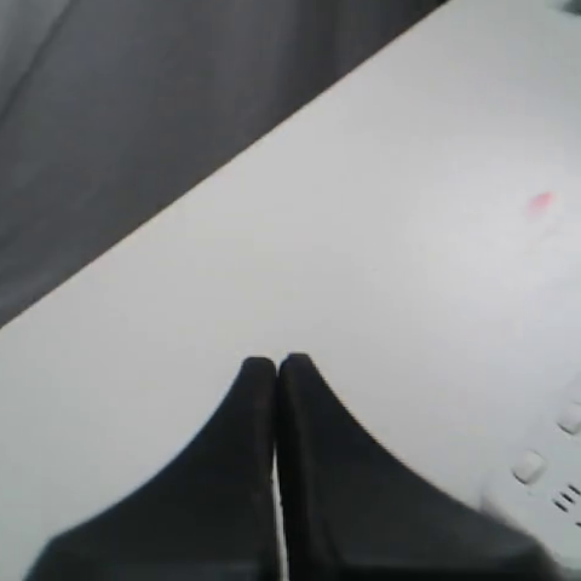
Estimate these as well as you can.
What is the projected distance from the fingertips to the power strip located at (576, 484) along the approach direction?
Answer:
I'd say 0.174 m.
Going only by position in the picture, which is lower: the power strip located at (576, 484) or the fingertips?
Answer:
In the picture, the power strip located at (576, 484) appears lower than the fingertips.
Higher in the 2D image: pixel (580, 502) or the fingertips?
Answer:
The fingertips are higher in the 2D image.
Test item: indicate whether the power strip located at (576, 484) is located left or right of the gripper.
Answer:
Right for the power strip located at (576, 484).
